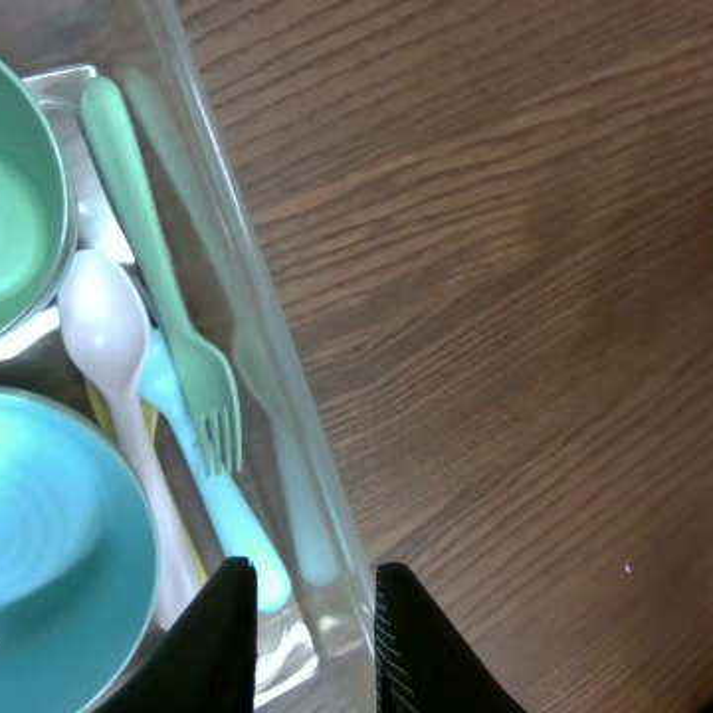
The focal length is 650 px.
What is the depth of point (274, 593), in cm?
28.3
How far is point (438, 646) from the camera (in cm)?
6.7
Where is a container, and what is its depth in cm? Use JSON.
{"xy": [64, 40], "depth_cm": 25.2}
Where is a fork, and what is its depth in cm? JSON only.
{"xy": [204, 369], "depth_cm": 27.4}
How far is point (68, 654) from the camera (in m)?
0.231
